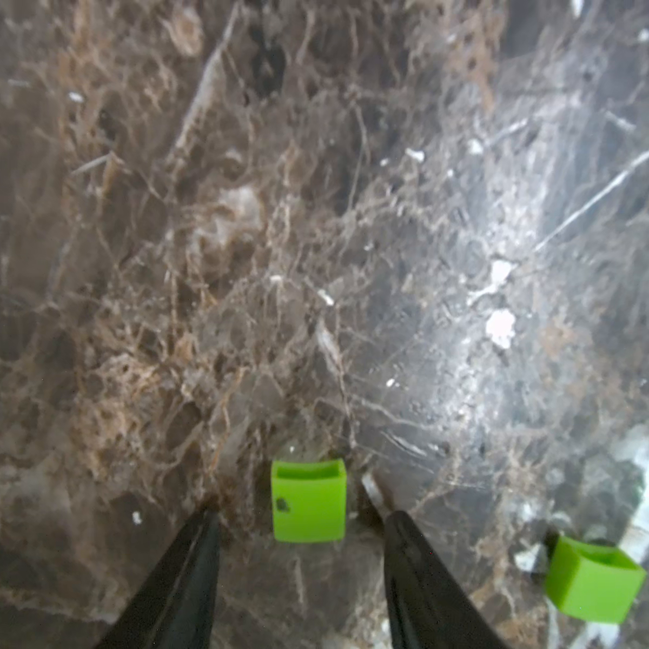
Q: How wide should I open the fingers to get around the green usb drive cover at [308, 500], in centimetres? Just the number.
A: 1.8
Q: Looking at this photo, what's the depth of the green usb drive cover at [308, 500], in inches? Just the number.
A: 3.5
